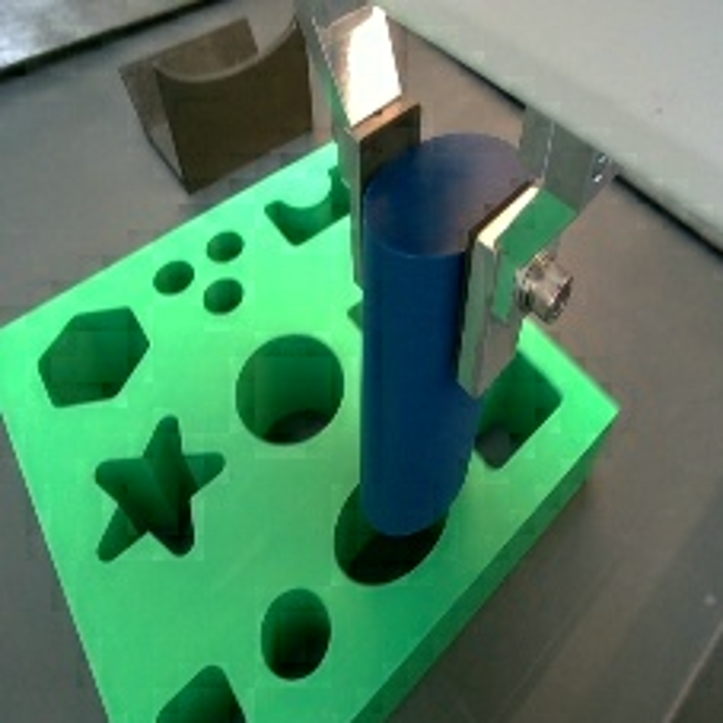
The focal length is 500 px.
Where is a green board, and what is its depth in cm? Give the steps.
Location: (183, 422)
Edges: (45, 307), (435, 654)
Span in pixels = √((435 − 45)² + (654 − 307)²) = 522 px
True span ≈ 24.1 cm
Distance = focal length × true span ÷ span in pixels = 500 × 24.1 ÷ 522 = 23.1 cm
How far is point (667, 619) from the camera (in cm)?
24.6
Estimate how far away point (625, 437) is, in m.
0.296
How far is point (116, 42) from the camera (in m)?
0.505
